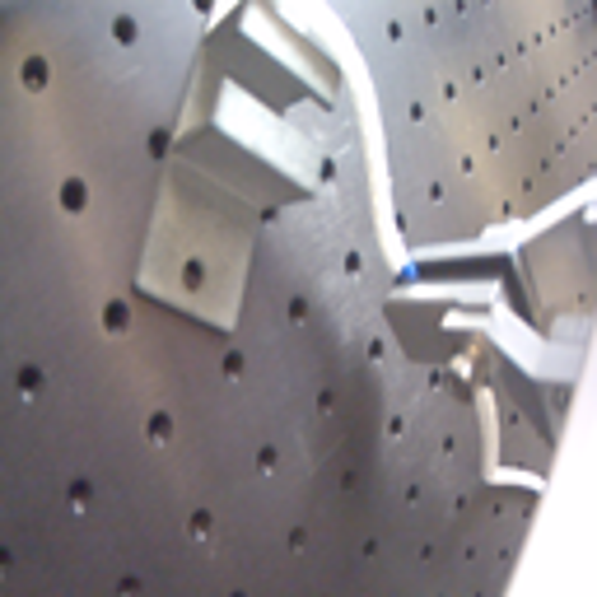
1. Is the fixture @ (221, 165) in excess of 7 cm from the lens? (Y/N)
Y.
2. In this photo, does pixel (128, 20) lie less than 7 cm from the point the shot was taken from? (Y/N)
N.
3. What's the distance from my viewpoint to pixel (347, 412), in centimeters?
15.9 cm.
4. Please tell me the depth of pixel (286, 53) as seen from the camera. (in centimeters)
10.8 cm.
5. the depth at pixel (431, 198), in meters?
0.182 m.
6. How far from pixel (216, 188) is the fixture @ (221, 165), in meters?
0.011 m.
